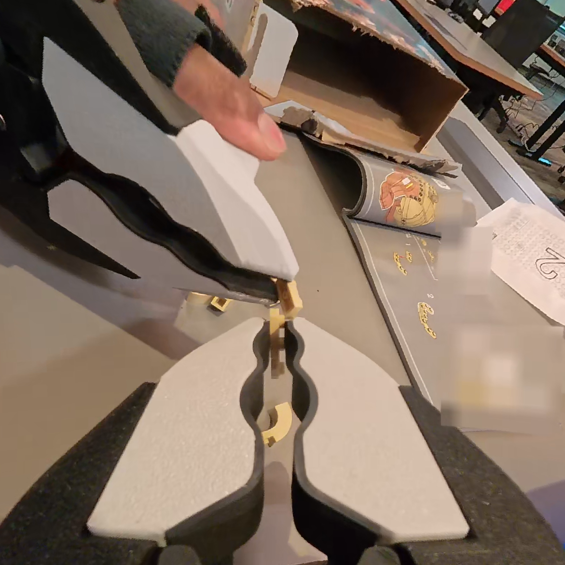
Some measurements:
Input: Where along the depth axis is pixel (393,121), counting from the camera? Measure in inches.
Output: 21.7
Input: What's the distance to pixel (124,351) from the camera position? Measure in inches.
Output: 7.0
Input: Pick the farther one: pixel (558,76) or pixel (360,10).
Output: pixel (558,76)
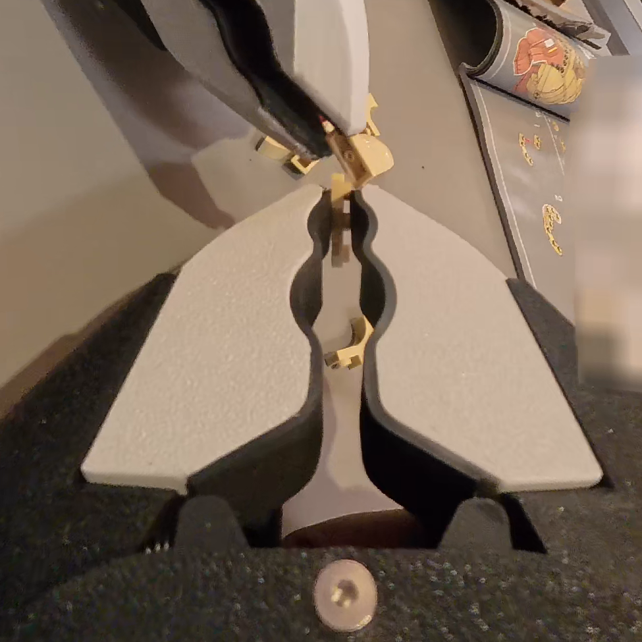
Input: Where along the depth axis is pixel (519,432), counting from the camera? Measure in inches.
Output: 2.8
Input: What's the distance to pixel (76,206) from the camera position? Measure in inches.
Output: 6.2
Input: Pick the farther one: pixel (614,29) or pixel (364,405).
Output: pixel (614,29)
